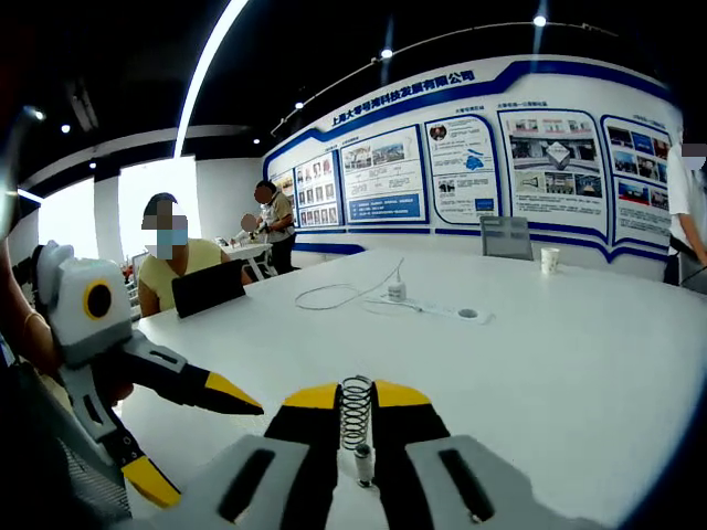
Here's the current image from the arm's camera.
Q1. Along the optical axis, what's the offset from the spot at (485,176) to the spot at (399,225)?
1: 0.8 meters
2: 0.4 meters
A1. 1

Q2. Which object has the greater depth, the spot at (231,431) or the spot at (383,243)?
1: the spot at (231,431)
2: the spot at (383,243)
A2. 2

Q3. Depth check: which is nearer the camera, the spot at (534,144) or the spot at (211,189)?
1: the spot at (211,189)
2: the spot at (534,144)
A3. 2

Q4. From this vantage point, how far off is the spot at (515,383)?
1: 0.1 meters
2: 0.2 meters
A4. 2

